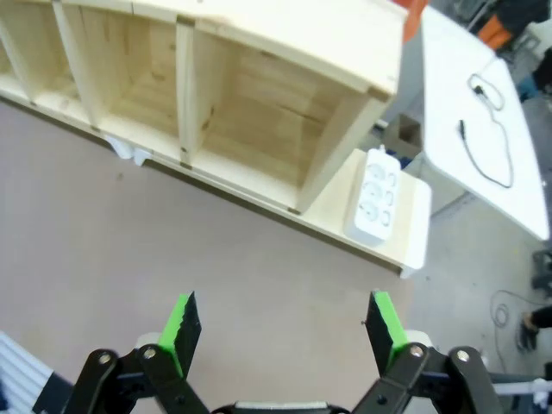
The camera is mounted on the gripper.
(1) Would the power strip be too wide for fingers opened to 130 mm?
Solution: no
(2) Would the power strip need to be nudged right or left to be horizontally centred in the image?
Solution: left
